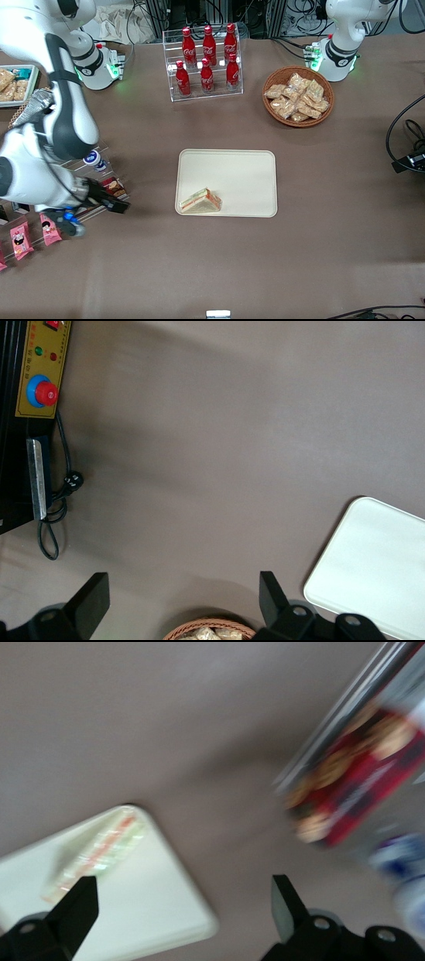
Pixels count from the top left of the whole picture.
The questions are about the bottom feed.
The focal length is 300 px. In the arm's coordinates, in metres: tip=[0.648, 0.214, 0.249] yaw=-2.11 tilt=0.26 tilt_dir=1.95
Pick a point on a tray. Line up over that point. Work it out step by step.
Tray: pixel (149, 907)
Going straight down, the gripper lands at: (230, 752)
Error right in the picture ≈ -0.132 m
Error up in the picture ≈ -0.268 m
Picture right, in the arm's axes = (cos(yaw), sin(yaw)) = (cos(-2.11), sin(-2.11)) = (-0.513, -0.858)
Picture up, in the arm's axes = (-sin(yaw), cos(yaw)) = (0.858, -0.513)
Move = error right × picture right + error up × picture up = -0.132 × (-0.513, -0.858) + (-0.268) × (0.858, -0.513) = (-0.162, 0.251) m
Goal = tip + move = (0.648, 0.214) + (-0.162, 0.251) = (0.486, 0.465) m
Length of the move = √((-0.162)² + 0.251²) = 0.299 m
Lined up already (within 0.02 m)? 0.299 ≥ 0.02, so no
